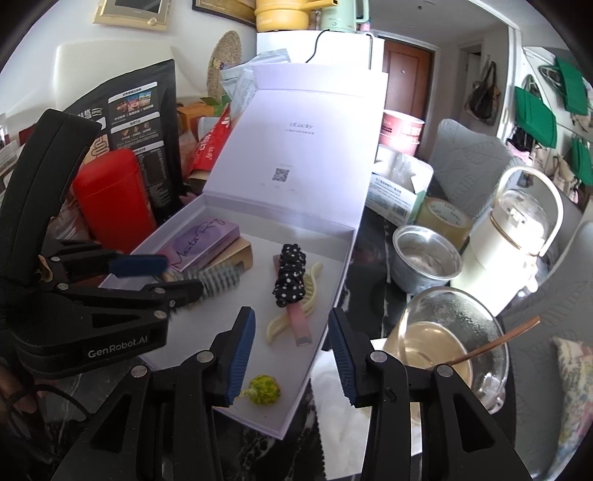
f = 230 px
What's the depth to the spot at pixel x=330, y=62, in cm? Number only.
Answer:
63.9
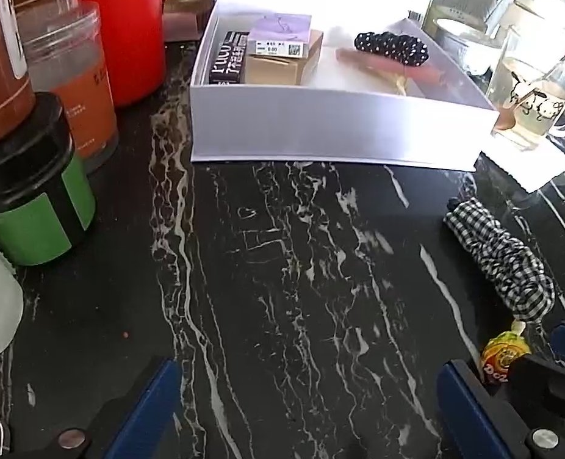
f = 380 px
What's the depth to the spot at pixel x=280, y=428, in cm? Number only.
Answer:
14.8
